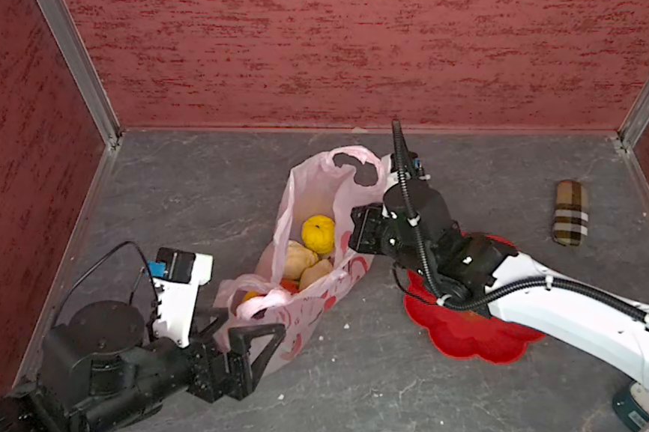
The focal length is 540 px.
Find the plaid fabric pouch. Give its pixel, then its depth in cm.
(572, 216), 105.6 cm
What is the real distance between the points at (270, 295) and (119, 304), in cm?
16.4
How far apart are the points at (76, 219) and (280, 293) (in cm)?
74.8
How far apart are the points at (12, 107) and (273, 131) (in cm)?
52.0
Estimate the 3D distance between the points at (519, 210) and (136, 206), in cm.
78.3
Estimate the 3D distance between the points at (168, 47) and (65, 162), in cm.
31.0
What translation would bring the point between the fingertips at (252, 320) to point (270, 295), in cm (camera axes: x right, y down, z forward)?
2.6, -3.6, -3.9
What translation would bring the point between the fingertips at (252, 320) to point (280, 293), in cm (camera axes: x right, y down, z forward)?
3.6, -3.7, -3.5
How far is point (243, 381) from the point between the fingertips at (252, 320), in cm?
10.4
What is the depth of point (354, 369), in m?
0.896
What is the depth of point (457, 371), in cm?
89.3
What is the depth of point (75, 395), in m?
0.424
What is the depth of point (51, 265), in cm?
104.2
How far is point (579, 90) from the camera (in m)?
1.183
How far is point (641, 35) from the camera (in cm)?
108.2
